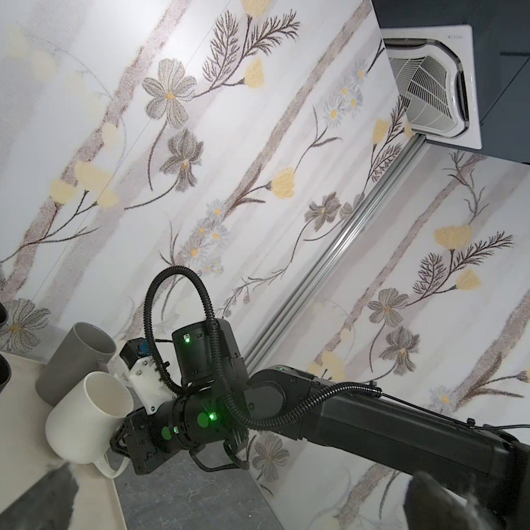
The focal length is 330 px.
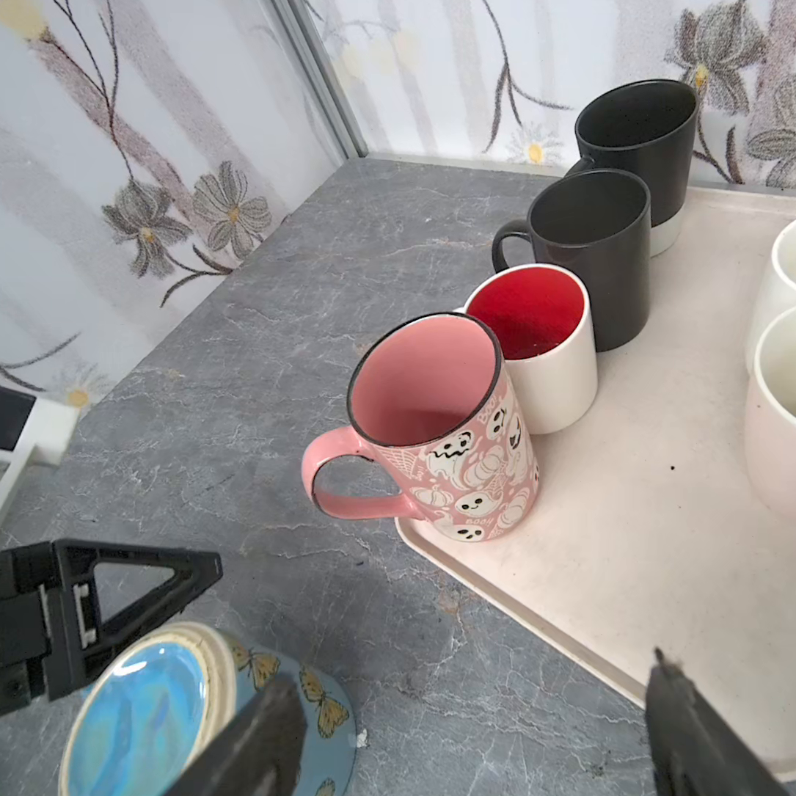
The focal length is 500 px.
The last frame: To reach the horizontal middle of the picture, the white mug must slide left.
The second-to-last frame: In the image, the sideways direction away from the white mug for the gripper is right.
